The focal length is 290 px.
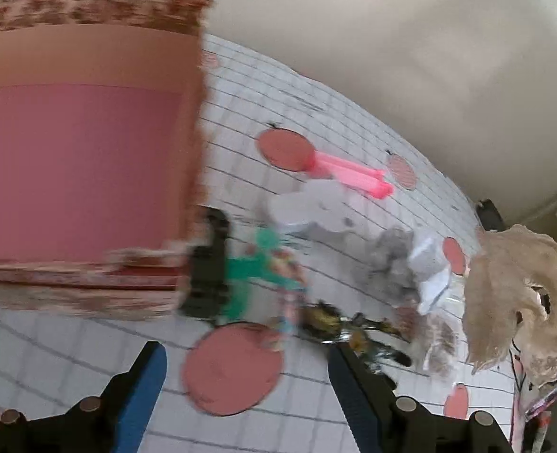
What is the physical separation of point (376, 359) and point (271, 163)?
0.187 m

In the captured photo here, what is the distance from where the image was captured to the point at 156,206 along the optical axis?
0.601 feet

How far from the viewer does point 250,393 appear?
158 millimetres

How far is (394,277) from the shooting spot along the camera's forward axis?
0.202 metres

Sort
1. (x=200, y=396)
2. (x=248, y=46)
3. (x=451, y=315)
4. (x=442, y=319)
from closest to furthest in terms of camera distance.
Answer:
1. (x=200, y=396)
2. (x=442, y=319)
3. (x=451, y=315)
4. (x=248, y=46)

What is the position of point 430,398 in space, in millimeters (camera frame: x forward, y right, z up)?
(225, 160, -162)

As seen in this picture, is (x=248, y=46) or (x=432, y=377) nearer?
(x=432, y=377)

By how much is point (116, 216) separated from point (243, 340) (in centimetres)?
11.6

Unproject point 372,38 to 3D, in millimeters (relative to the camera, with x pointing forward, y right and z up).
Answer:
(387, 161, 313)

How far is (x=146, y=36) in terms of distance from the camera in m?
0.188

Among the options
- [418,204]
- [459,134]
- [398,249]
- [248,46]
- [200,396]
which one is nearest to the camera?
[200,396]

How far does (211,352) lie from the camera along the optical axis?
161 mm

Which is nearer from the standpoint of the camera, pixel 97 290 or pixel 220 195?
pixel 97 290

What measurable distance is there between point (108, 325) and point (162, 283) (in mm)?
80

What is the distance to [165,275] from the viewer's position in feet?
0.294

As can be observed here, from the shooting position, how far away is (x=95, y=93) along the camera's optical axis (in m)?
0.204

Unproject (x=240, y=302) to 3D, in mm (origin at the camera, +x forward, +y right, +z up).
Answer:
(183, -25, -49)

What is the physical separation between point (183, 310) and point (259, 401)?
0.250 feet

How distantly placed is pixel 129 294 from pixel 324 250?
0.568 ft

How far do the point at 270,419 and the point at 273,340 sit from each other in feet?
0.177

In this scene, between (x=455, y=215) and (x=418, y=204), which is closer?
(x=418, y=204)

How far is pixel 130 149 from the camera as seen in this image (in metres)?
0.194

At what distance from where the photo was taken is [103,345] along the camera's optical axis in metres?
0.132
